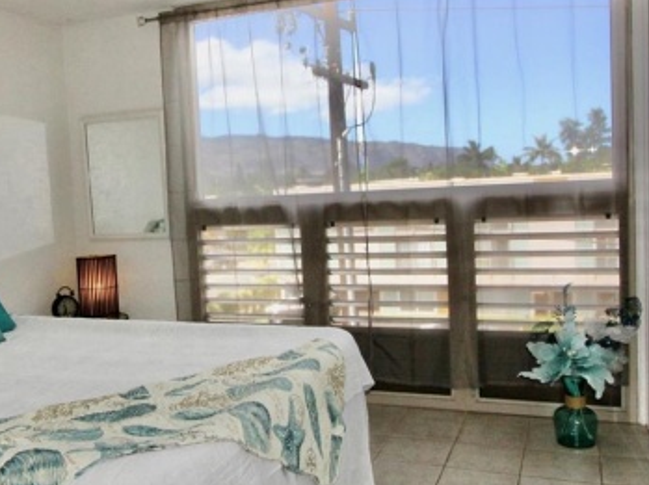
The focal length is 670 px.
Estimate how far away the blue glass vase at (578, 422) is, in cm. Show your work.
Endpoints: (577, 395), (577, 450)
Real size ≈ 26.5 cm
Size in pixels = 450 - 395 = 55 px
Depth = focal length * real size / size in pixels = 670 * 26.5 / 55 = 322.8 cm
